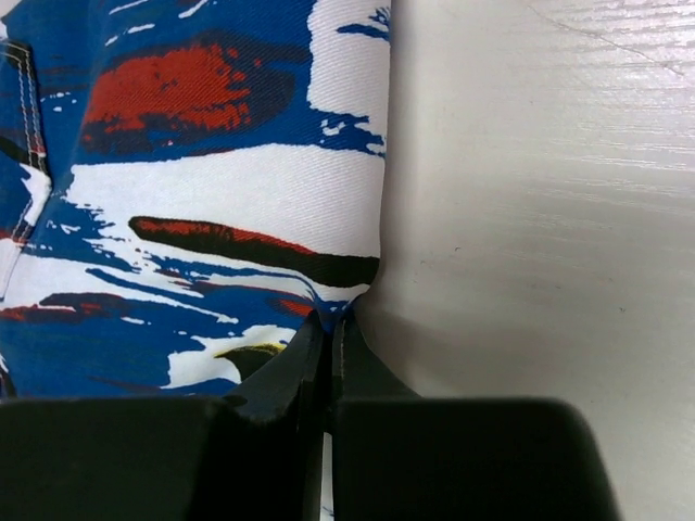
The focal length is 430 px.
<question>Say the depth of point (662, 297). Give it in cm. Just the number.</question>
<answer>10.6</answer>
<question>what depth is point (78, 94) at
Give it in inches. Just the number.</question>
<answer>7.8</answer>
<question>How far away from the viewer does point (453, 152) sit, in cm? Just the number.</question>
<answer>12.9</answer>
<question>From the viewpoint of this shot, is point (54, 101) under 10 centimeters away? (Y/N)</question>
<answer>N</answer>
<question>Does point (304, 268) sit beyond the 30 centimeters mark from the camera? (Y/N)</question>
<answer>N</answer>
